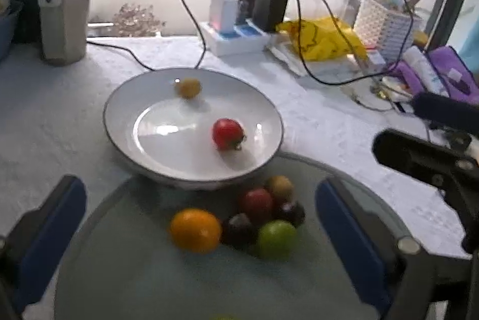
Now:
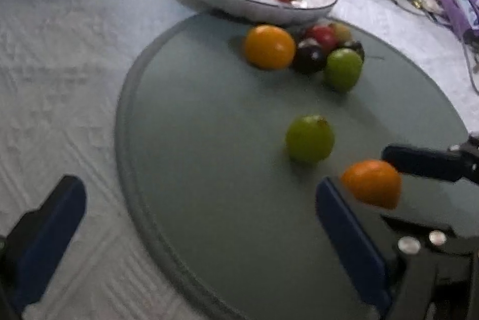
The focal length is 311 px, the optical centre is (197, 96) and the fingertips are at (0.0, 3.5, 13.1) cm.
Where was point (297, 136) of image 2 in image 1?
out of view
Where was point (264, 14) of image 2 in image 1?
[194, 186]
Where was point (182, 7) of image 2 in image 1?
[116, 170]
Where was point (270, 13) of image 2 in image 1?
[200, 186]
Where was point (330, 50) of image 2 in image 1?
[262, 223]
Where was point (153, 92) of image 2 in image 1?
[81, 293]
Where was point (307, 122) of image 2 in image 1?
out of view
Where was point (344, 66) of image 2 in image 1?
[277, 241]
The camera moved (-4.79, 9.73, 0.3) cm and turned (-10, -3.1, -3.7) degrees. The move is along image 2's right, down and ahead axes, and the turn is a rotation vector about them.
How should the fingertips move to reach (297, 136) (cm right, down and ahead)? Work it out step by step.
Same point in image 1: out of view, so can't triangulate
Depth by eye ≈ 16.6 cm
Right of the camera ≈ 5.6 cm
Down from the camera ≈ 2.2 cm
From the fingertips = (right, down, depth) - fingertips = (5.6, 2.2, 16.6) - (0.0, 3.5, 13.1) = (5.6, -1.3, 3.5) cm
Is that point where the fingertips would close? no
